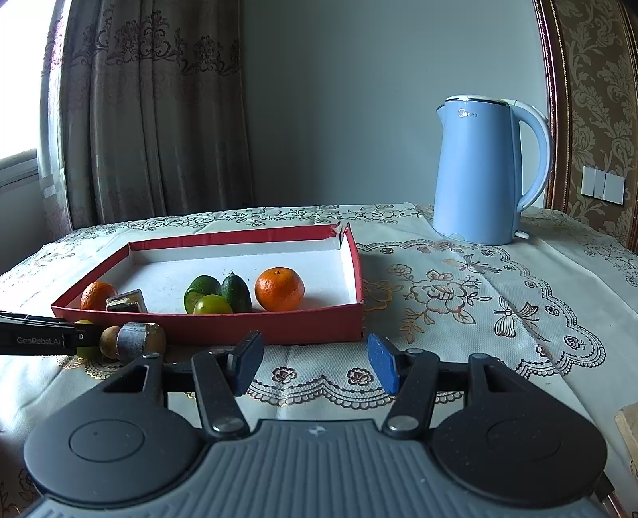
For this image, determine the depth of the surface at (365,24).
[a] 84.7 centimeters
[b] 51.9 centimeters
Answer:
[a]
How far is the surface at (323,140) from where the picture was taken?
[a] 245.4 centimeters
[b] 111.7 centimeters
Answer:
[b]
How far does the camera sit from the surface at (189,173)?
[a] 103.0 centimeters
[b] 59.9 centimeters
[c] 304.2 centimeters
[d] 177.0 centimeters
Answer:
[a]
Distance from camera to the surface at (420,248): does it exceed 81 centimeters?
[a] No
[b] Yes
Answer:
[a]
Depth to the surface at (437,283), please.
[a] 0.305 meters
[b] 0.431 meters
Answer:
[a]
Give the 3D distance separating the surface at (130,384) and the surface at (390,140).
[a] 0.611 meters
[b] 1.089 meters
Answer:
[b]
